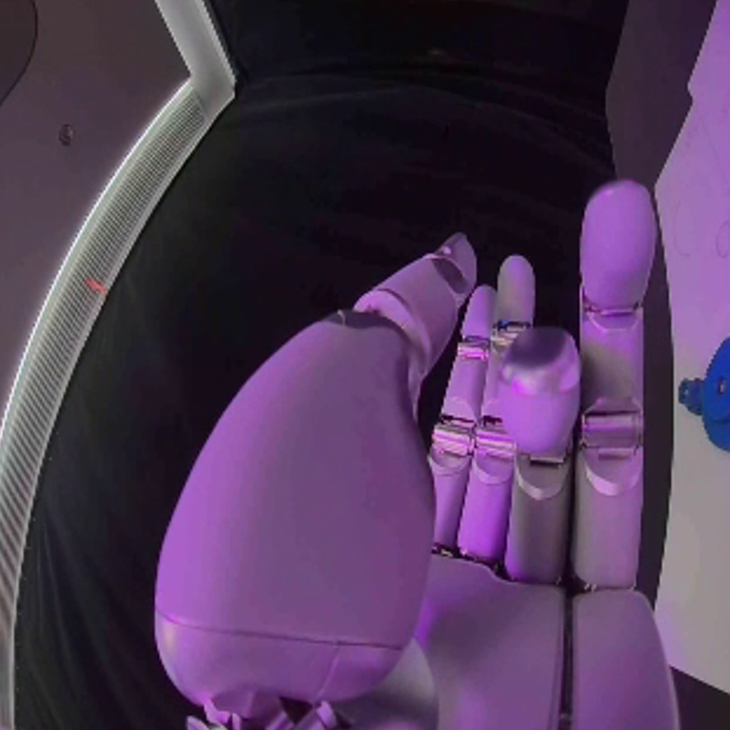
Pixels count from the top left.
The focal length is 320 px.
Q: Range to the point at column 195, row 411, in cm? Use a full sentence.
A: The estimated depth of the point at column 195, row 411 from the camera is 78.5 cm.
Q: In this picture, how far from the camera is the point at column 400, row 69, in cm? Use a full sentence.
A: Along the camera's viewing axis, the point at column 400, row 69 is 109.2 cm out.
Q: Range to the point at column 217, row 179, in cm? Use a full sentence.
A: The camera sees the point at column 217, row 179 at a depth of 114.7 cm.
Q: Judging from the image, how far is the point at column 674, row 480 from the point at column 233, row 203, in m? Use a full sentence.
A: As the crow flies, the point at column 674, row 480 to the point at column 233, row 203 is 1.256 m.
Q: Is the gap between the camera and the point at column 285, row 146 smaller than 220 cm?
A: Yep
